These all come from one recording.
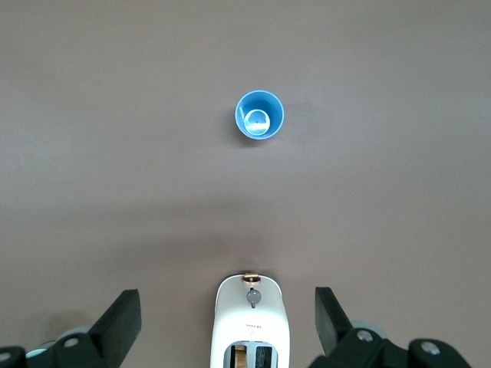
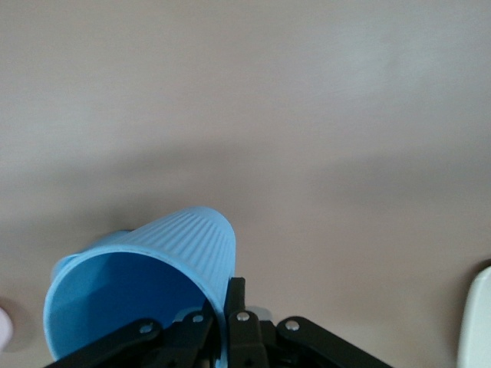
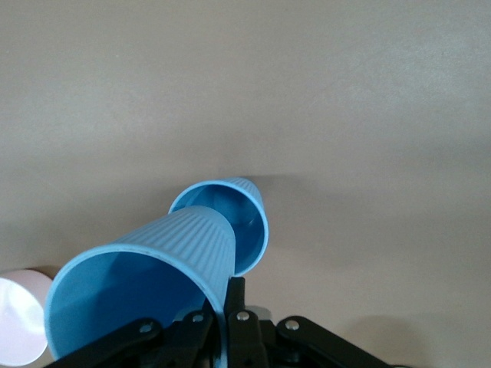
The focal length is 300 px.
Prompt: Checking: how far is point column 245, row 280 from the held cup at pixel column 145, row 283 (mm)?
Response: 189

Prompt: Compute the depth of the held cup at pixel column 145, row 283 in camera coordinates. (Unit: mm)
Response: 192

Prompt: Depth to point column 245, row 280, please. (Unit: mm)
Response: 362

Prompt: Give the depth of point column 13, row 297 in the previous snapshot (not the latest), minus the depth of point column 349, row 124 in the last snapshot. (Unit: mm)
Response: 221

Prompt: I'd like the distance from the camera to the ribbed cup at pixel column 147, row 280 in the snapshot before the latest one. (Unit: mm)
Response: 190

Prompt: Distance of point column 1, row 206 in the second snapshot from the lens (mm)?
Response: 484

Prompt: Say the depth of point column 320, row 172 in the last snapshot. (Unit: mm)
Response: 325

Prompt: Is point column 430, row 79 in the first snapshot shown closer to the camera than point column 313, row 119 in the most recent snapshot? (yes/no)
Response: no

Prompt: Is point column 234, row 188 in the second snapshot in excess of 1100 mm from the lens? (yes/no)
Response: no

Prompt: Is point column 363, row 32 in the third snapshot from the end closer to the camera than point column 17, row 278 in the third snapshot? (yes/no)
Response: no

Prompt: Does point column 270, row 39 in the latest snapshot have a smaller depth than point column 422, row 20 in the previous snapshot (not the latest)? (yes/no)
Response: yes

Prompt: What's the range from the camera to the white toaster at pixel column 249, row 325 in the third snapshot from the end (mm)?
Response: 482

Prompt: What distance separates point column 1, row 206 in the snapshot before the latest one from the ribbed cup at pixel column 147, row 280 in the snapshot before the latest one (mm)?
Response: 451

